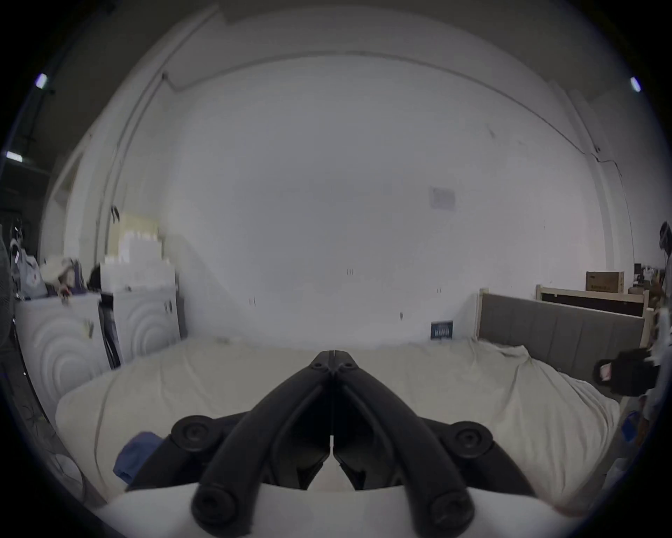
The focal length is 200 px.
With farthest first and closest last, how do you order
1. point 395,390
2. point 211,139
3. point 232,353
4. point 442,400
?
point 211,139, point 232,353, point 395,390, point 442,400

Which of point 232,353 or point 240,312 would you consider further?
point 240,312

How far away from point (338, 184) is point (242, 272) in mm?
866

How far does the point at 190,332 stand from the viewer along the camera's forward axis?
124.1cm

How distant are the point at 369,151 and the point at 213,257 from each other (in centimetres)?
133.7

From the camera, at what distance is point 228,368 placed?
0.763 meters

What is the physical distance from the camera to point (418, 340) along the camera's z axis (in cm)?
122.2

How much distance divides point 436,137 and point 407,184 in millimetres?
563

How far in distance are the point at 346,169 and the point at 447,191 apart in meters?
0.752

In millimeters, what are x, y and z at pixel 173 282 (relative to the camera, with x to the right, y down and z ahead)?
(-1199, 97, 1142)

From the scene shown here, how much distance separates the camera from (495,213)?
4.039ft

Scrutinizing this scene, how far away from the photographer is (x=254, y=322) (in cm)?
123.3

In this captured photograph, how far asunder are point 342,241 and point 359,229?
135mm

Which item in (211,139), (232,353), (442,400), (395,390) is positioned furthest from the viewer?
(211,139)

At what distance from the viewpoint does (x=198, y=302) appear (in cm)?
124.3

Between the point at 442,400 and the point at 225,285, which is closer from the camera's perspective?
the point at 442,400

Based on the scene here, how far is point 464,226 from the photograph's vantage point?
1.233 meters

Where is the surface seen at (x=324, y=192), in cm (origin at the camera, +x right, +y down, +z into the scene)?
(-7.4, -50.3, 122.8)

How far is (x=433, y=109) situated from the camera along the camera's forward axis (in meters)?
1.226

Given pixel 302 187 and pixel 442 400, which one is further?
pixel 302 187

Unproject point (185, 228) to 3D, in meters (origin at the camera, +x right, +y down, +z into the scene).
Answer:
(-1.180, -0.319, 1.239)

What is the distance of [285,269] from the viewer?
123.3cm

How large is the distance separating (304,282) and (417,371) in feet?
2.695
